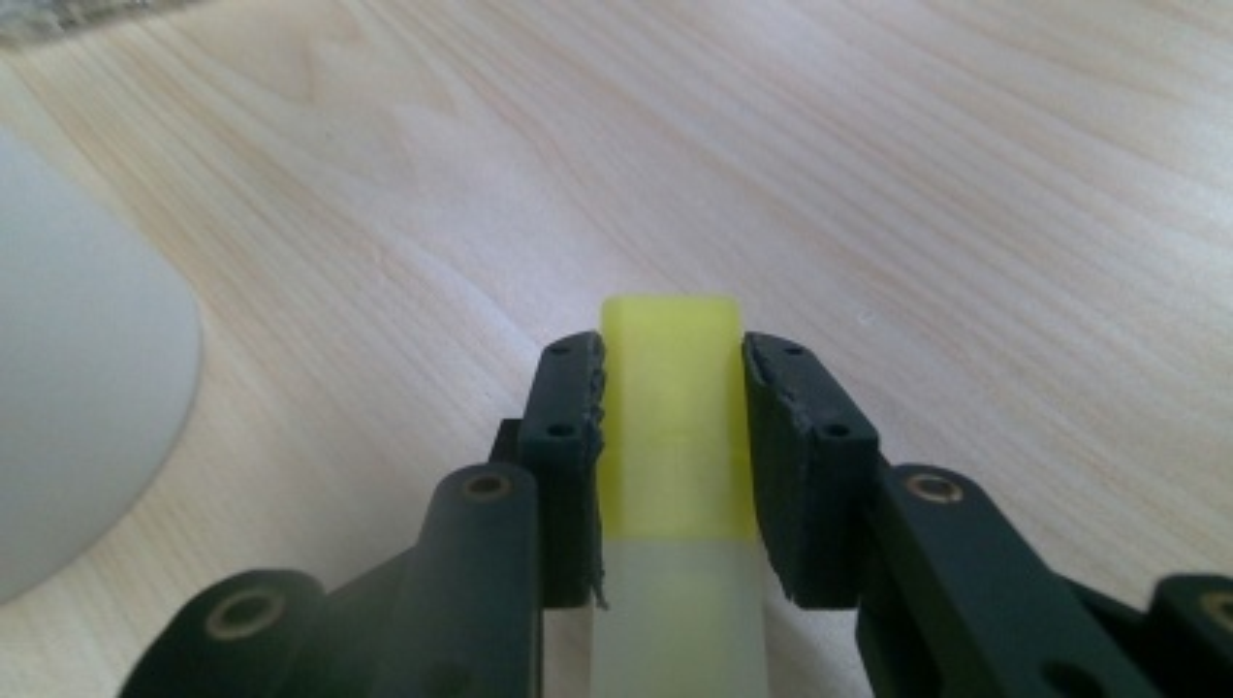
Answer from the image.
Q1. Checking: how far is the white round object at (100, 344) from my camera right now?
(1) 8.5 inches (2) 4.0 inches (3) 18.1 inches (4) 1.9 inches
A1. 2

